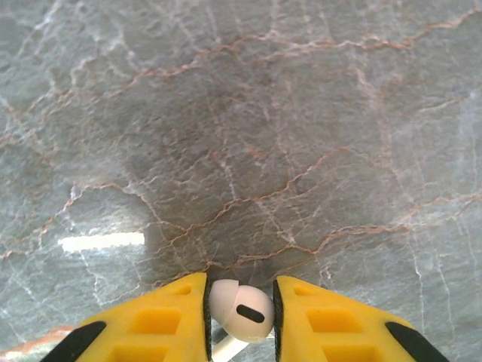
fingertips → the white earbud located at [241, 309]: 0.4 in
